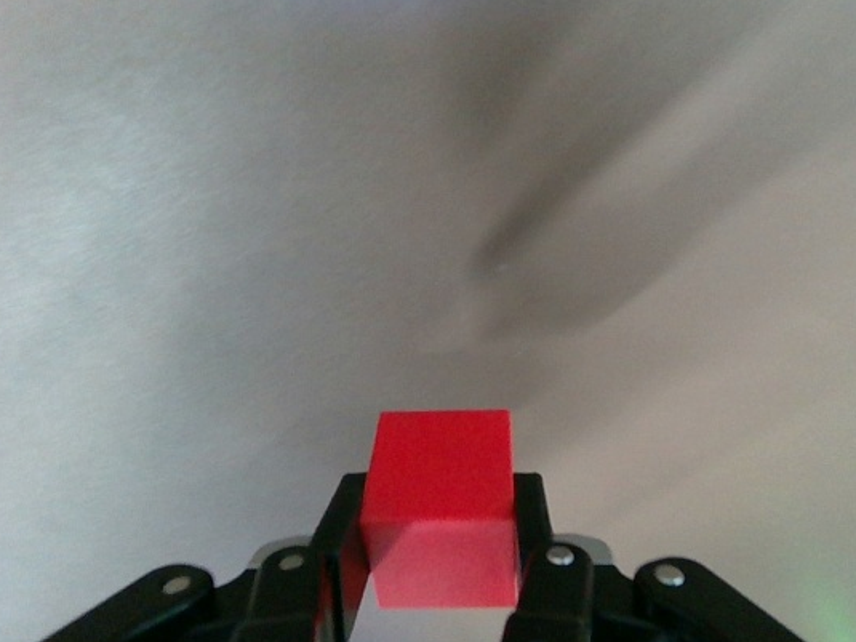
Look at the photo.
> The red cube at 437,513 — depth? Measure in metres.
The depth is 0.138 m.
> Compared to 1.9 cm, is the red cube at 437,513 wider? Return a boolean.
true
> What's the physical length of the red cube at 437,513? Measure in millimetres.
About 47 mm, I think.
